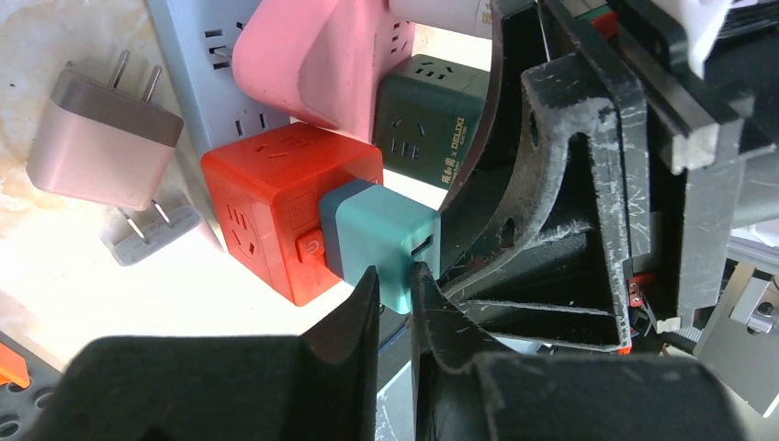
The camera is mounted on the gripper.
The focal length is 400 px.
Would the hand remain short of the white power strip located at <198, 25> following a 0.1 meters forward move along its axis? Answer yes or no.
no

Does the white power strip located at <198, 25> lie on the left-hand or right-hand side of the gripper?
For the white power strip located at <198, 25>, it's left.

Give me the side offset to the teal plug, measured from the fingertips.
Maybe 0.006 meters left.

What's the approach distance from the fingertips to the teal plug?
0.008 meters forward.

